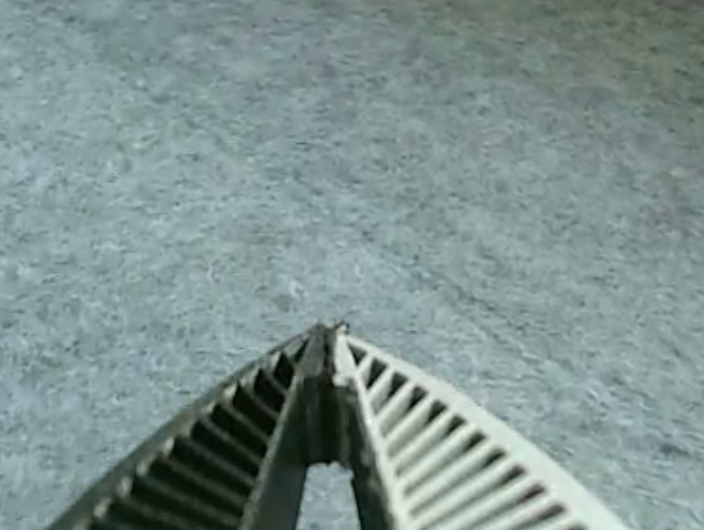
Prompt: How far does the point at <629, 132> lie from the point of view of this shot? Measure in m.
Response: 0.313m

Prompt: Compare the depth of the point at <260, 420> and the point at <374, 37>; which is closer to the camera?
Response: the point at <260, 420>

Prompt: Would you say the point at <448, 6> or the point at <276, 451> is farther from the camera?
Response: the point at <448, 6>

Prompt: depth of the point at <427, 130>
Measure in m.
Response: 0.307m

Prompt: How far off is the point at <352, 388> from whoever took this picture? Measure in m.
Response: 0.120m

Prompt: The point at <427, 130> to the point at <352, 388>, how far? Measure in m.
Response: 0.200m

